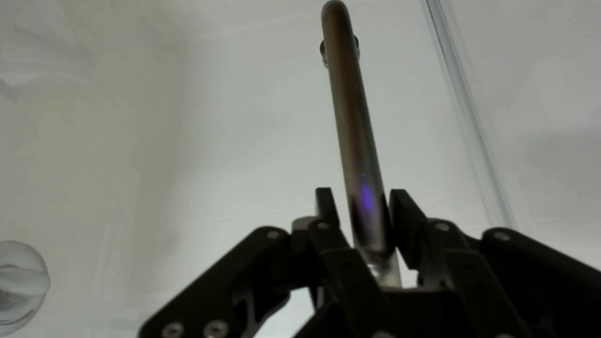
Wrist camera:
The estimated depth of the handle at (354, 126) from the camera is 18.0 centimeters.
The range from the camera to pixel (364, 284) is 8.9 centimeters.
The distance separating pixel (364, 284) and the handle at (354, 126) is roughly 10.5 centimeters.
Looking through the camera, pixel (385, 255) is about 15.0 centimeters away.
